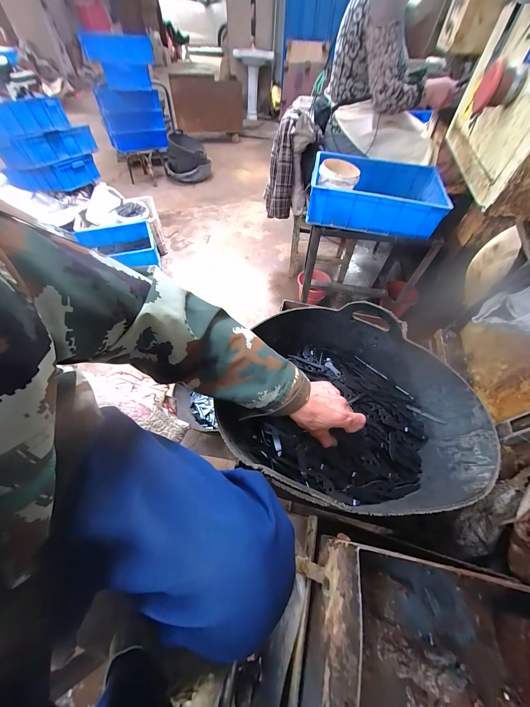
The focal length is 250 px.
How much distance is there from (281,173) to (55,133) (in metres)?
1.826

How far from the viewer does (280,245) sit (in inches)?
84.23

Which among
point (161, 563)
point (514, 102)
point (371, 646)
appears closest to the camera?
point (161, 563)

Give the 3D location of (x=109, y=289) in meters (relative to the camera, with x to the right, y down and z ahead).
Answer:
(-0.144, -0.059, 0.227)

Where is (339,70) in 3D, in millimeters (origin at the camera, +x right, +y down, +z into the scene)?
(298, -1127, 977)

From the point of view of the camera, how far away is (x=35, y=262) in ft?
0.580

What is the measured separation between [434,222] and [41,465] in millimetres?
1262

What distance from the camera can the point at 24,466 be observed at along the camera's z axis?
17.6 cm

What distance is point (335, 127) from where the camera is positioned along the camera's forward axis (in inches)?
44.82

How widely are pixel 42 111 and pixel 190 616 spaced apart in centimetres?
290.0

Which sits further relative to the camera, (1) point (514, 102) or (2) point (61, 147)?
(2) point (61, 147)

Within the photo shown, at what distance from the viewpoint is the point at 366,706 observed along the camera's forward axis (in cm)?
29.5

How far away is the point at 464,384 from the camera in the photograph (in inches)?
16.95

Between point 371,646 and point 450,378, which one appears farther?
point 450,378

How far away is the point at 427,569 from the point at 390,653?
118 mm

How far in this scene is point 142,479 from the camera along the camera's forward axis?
246 mm

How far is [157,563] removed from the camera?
0.198 metres

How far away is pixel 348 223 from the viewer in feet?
3.292

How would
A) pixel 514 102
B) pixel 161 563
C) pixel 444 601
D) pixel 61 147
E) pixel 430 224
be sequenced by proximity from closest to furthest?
pixel 161 563 → pixel 514 102 → pixel 444 601 → pixel 430 224 → pixel 61 147

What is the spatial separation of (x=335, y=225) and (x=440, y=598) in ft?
3.645

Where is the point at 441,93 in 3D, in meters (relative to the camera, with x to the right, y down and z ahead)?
(0.725, -1.072, 1.011)

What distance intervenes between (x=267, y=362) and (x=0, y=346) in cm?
26.3

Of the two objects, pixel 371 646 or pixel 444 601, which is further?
pixel 444 601
